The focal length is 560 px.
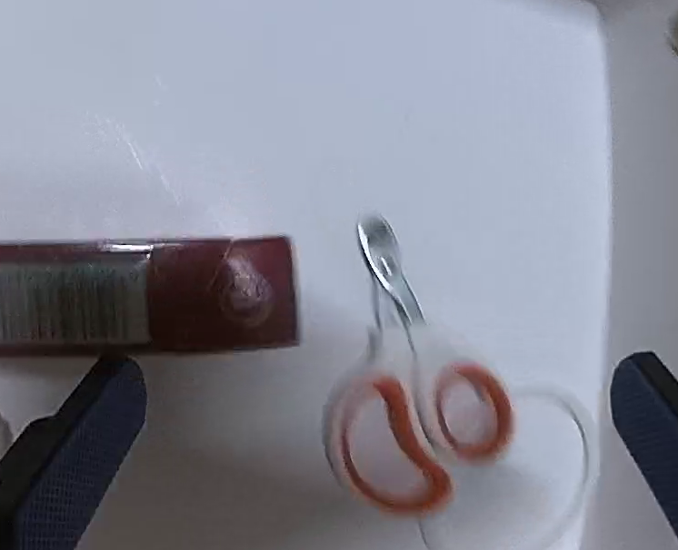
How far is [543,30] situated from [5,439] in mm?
238

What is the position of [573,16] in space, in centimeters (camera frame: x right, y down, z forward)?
(9.8, -10.7, 20.1)

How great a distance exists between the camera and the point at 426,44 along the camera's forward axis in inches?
7.09

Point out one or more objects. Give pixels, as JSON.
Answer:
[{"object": "dark red carton", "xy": [88, 296]}, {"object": "clear ring", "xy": [548, 485]}]

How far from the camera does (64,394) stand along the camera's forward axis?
5.88 inches

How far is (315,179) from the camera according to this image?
0.17 m

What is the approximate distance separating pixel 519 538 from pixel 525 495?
0.069ft

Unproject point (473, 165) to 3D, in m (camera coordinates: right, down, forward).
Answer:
(0.047, -0.038, 0.188)

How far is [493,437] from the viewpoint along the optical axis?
186 mm

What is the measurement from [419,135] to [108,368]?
12.4 centimetres

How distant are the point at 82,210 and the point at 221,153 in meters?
0.04

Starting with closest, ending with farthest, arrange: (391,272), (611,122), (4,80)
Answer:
(4,80), (391,272), (611,122)

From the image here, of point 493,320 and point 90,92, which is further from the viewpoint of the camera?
point 493,320

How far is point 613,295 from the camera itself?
210 millimetres

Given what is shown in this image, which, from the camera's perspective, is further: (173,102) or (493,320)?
(493,320)

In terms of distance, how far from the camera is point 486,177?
191 millimetres

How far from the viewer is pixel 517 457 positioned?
7.92 inches

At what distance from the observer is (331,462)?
176 millimetres
